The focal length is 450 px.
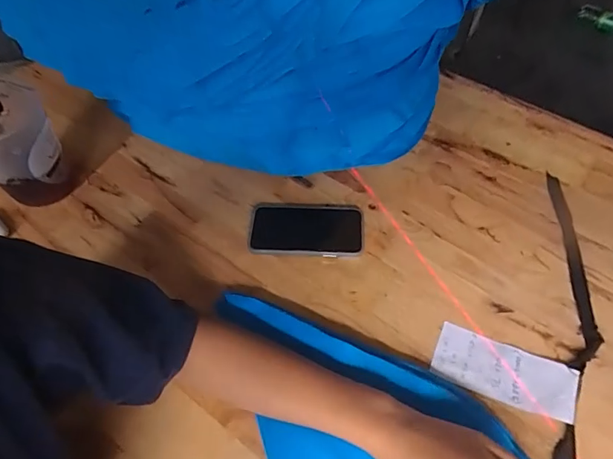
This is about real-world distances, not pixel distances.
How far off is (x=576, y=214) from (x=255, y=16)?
18.68 inches

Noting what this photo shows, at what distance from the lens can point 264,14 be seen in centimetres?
44.5

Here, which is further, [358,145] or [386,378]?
[358,145]

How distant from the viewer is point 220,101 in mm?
540

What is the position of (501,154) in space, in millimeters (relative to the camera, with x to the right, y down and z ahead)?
(286, -111, 660)

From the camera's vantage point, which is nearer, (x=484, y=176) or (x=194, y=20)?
(x=194, y=20)

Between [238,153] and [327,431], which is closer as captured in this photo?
[327,431]

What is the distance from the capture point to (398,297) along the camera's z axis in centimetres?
53.0

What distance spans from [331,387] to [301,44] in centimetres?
36.5

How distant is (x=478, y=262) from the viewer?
55.5 centimetres

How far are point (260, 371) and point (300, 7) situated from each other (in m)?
0.368

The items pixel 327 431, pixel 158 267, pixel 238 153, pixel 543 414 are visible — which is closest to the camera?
pixel 327 431

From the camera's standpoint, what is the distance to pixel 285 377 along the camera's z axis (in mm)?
419

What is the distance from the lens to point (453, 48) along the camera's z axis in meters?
2.221

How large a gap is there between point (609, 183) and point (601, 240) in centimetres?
10.8

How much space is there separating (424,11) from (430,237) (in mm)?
291

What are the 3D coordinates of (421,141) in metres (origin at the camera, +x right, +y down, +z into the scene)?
(0.171, -0.132, 0.670)

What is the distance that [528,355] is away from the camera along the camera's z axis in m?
0.485

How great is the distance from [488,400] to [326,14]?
447 mm

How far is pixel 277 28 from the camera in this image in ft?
1.543

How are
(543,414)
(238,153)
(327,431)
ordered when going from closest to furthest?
(327,431), (543,414), (238,153)

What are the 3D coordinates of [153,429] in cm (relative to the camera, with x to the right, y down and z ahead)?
(-15.1, 19.8, 44.5)

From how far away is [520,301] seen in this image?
52.6cm
